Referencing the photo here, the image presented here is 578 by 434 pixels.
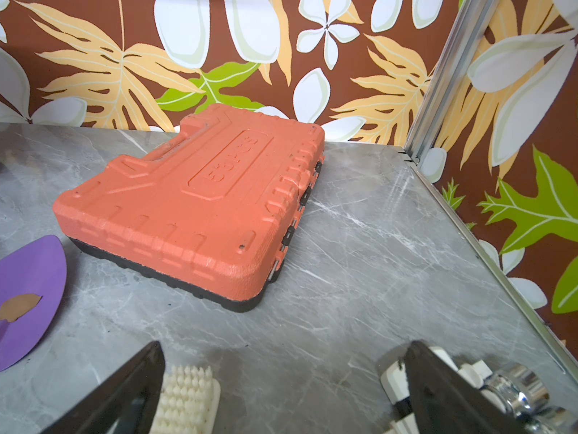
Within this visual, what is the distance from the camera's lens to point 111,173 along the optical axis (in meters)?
0.226

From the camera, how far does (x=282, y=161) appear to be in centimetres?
26.9

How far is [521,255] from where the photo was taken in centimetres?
30.5

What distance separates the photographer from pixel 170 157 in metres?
0.255

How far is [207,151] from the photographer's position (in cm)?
27.2

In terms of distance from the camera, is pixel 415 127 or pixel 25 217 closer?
pixel 25 217

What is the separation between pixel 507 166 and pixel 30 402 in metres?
0.512

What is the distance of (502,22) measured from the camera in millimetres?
343

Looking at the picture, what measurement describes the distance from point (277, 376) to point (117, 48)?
0.480m

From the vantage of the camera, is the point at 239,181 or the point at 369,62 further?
the point at 369,62

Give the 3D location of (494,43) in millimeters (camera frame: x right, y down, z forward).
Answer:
(290, -229, 352)

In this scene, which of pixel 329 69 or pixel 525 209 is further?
pixel 329 69

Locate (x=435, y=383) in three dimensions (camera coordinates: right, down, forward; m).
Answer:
(0.047, 0.050, 0.080)

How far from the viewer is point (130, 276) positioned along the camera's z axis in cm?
21.6

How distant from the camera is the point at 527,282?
0.298m

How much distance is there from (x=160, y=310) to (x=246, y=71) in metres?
0.365

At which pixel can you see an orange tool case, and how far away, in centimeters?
(192, 199), 21.3 centimeters

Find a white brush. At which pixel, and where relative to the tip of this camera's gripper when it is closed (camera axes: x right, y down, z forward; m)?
[189,398], offset (-0.055, 0.045, 0.041)

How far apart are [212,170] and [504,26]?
42.9cm
